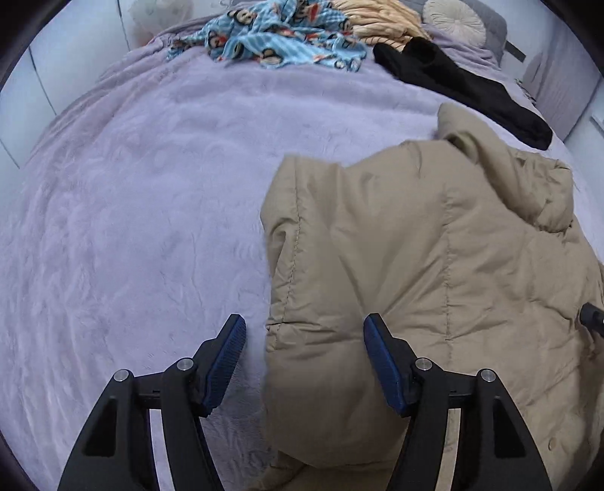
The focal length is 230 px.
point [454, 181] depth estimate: 13.8 cm
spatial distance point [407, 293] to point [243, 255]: 10.2 cm
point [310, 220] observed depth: 11.4 cm
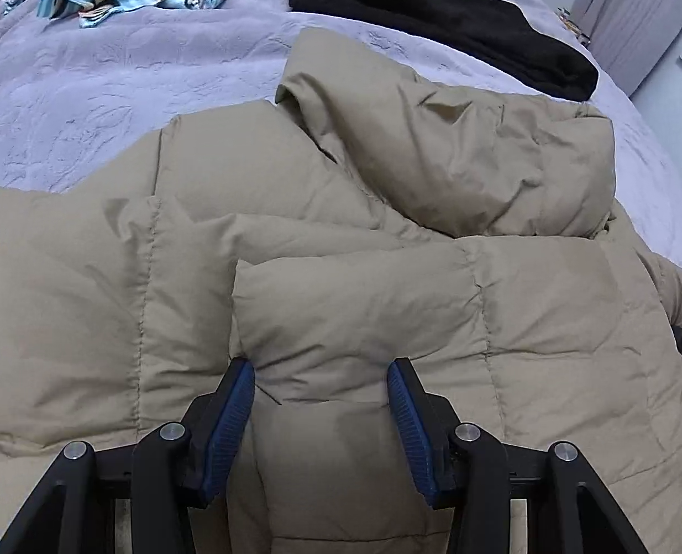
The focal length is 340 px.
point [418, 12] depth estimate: 30.8 cm
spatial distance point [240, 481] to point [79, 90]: 26.9 cm
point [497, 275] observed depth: 12.9 cm
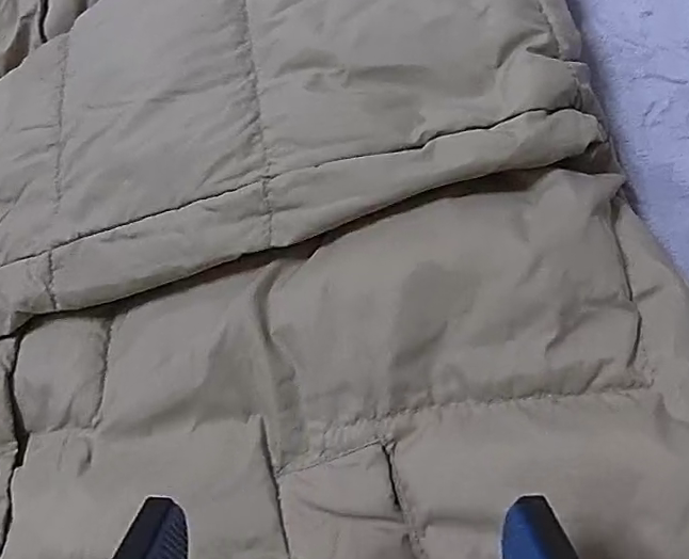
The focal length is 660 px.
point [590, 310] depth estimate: 15.9 cm
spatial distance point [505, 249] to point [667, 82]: 9.5 cm
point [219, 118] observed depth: 21.8 cm
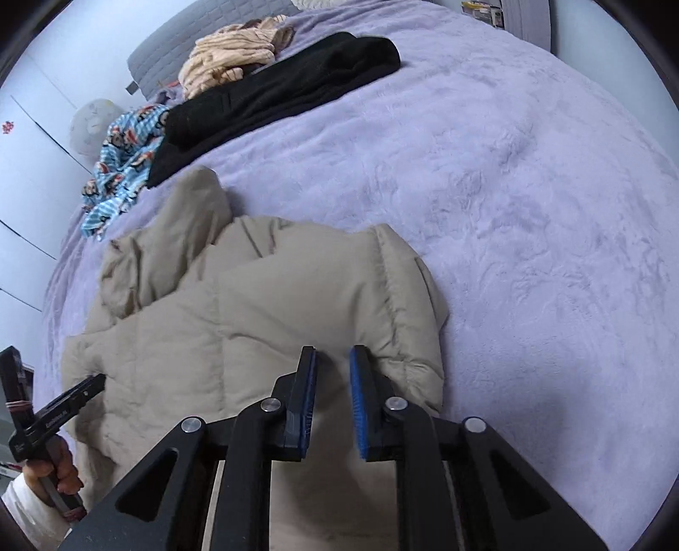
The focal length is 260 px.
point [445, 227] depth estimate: 16.2 cm
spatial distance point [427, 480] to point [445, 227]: 15.5 cm
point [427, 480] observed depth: 4.7 cm
